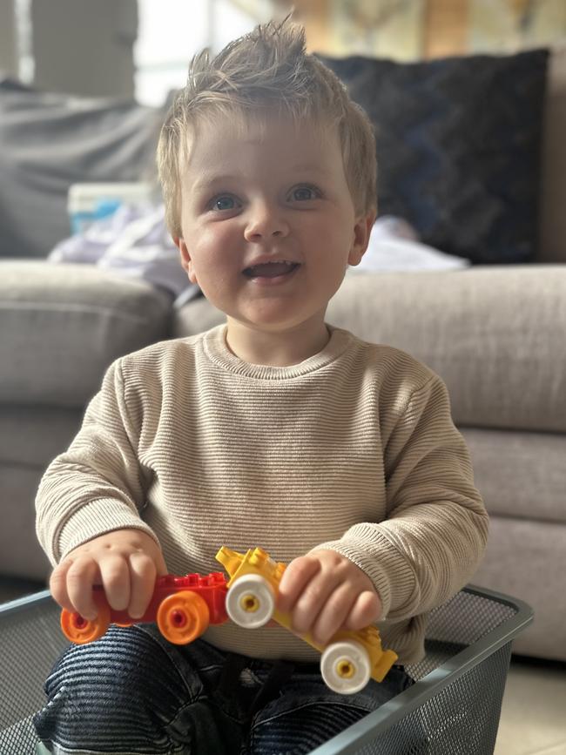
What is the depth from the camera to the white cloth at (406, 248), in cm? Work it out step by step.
Edge pixels: (353, 268), (468, 266)
Physical size across the line of sight ≈ 18.2 cm
Apparent size = √((468 − 353)² + (268 − 266)²) = 115 px
Focal length ≈ 850 px
Distance from the camera = focal length × physical size / apparent size = 850 × 18.2 / 115 = 134.5 cm
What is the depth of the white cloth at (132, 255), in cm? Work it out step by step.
Edge pixels: (58, 244), (199, 293)
Physical size across the line of sight ≈ 24.9 cm
Apparent size = √((199 − 58)² + (293 − 244)²) = 149 px
Distance from the camera = focal length × physical size / apparent size = 850 × 24.9 / 149 = 142.0 cm
